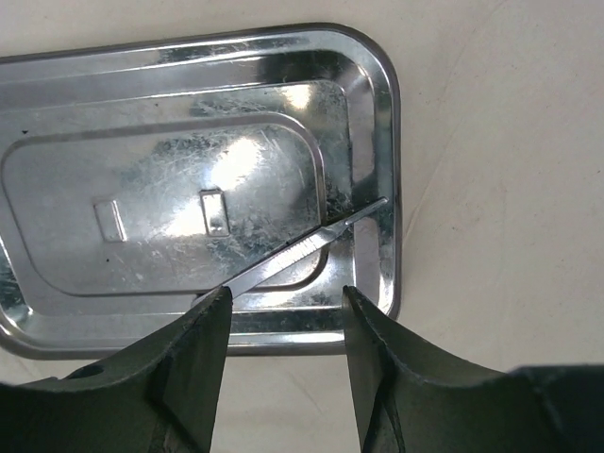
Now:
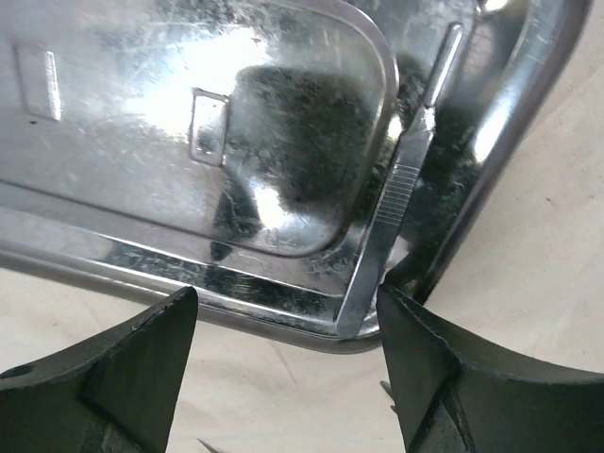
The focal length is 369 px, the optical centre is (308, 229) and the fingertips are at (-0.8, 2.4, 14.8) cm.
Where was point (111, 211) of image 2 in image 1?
[168, 293]
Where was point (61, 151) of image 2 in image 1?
[129, 260]
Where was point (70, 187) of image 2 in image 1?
[138, 284]
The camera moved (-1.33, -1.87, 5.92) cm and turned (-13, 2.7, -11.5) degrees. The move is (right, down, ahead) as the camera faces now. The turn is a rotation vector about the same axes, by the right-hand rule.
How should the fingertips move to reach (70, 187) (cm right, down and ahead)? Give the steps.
Match in image 1: (138, 284)
Lens distortion: small
Corrected for the turn = (138, 284) rotated by (13, -2.7, 11.5) degrees = (117, 163)
Shift in x = 117 − 70 = 47 px
Pixels from centre = 117 − 308 = -191 px
Depth = (focal length × move right − pixels from centre × move ahead) ÷ shift = (369 × (-1.33) − (-191) × 5.92) ÷ 47 = (-490.77 − (-1130.72)) ÷ 47 = 639.95 ÷ 47 = 13.6 cm
Right of the camera = (x − centre x) × depth ÷ focal length = (70 − 308) × 13.6 ÷ 369 = -8.8 cm
Down from the camera = (y − centre y) × depth ÷ focal length = (187 − 229) × 13.6 ÷ 369 = -1.5 cm
From the fingertips = (right, down, depth) − fingertips = (-8.8, -1.5, 13.6) − (-0.8, 2.4, 14.8) = (-8.0, -3.9, -1.2) cm
Would the fingertips close on that exact spot? no
